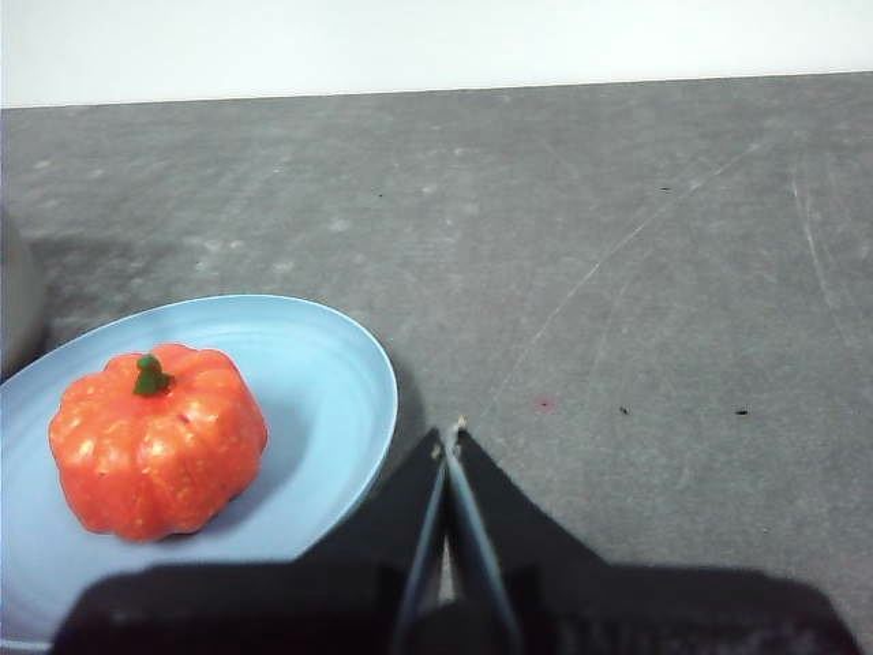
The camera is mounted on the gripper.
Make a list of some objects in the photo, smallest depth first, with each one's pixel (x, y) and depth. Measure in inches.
1. orange pumpkin: [150, 446]; 8.7 in
2. light blue plate: [325, 388]; 12.3 in

